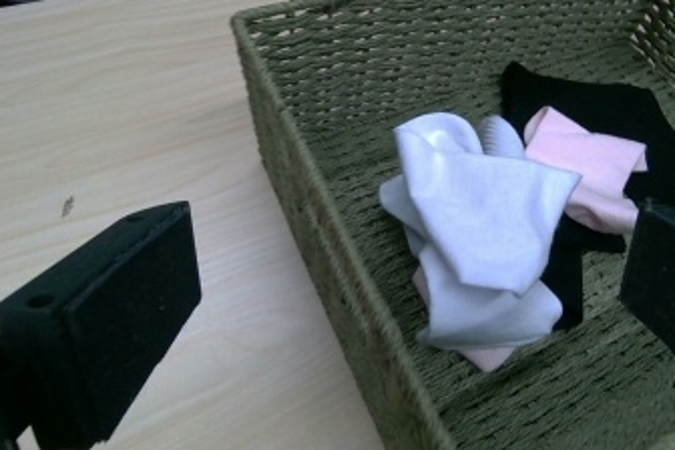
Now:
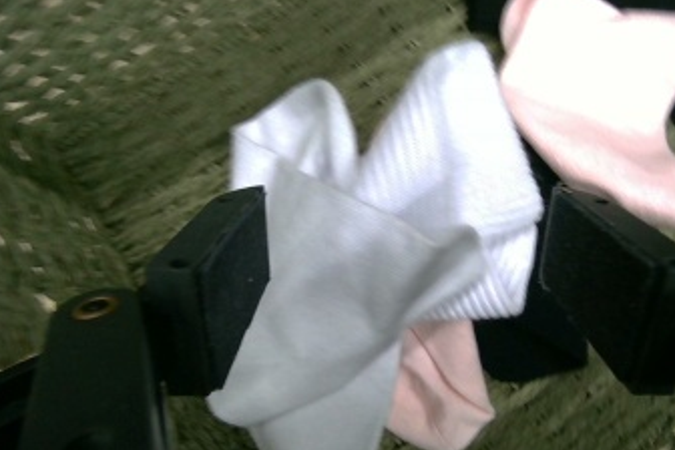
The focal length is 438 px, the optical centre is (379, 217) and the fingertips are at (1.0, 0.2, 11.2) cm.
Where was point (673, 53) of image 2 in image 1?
[622, 156]
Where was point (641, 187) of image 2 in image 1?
[607, 205]
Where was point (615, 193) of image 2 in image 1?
[593, 206]
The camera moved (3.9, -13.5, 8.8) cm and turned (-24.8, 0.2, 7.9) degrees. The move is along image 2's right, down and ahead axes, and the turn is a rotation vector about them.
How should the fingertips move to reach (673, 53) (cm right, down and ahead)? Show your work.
Same point in image 1: (622, 156)
Lens distortion: small
With the camera's turn undone = (622, 156) rotated by (24.8, -0.2, -7.9) degrees = (640, -107)
Parallax in y = -107 − 53 = -160 px
Pixels from centre = -107 − 217 = -324 px
Depth = (focal length × move down − pixels from centre × move ahead) ÷ parallax = (438 × (-13.5) − (-324) × 8.8) ÷ (-160) = (-5913 − (-2851.2)) ÷ (-160) = -3061.8 ÷ (-160) = 19.1 cm
Right of the camera ≈ 13.0 cm
Down from the camera ≈ -7.3 cm
From the fingertips = (right, down, depth) − fingertips = (13.0, -7.3, 19.1) − (1.0, 0.2, 11.2) = (12.0, -7.5, 7.9) cm
Between the fingers? no
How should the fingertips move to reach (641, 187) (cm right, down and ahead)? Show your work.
Same point in image 1: (607, 205)
Lens distortion: small
With the camera's turn undone = (607, 205) rotated by (24.8, -0.2, -7.9) degrees = (617, -37)
Parallax in y = -37 − 187 = -224 px
Pixels from centre = -37 − 217 = -254 px
Depth = (focal length × move down − pixels from centre × move ahead) ÷ parallax = (438 × (-13.5) − (-254) × 8.8) ÷ (-224) = (-5913 − (-2235.2)) ÷ (-224) = -3677.8 ÷ (-224) = 16.4 cm
Right of the camera = (x − centre x) × depth ÷ focal length = (641 − 379) × 16.4 ÷ 438 = 9.8 cm
Down from the camera = (y − centre y) × depth ÷ focal length = (187 − 217) × 16.4 ÷ 438 = -1.1 cm
From the fingertips = (right, down, depth) − fingertips = (9.8, -1.1, 16.4) − (1.0, 0.2, 11.2) = (8.8, -1.3, 5.2) cm
Between the fingers? no
